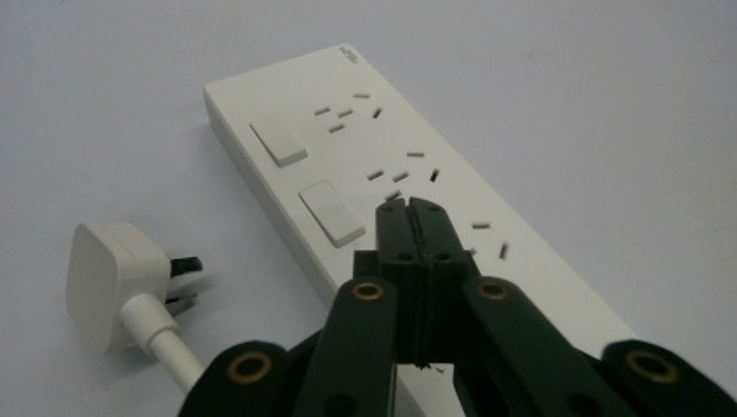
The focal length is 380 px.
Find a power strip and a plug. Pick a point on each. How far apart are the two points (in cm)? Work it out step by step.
Power strip: pixel (336, 150), depth ~ 16.9 cm
Plug: pixel (120, 266), depth ~ 10.9 cm
Gap across the image ~ 7.2 cm
Depth gap = 16.9 - 10.9 = 6.0 cm
Total distance = sqrt(gap across the image**2 + depth gap**2) = sqrt(7.2**2 + 6.0**2) = 9.4 cm
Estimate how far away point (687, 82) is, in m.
0.286
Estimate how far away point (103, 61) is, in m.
0.215
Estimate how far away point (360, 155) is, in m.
0.169
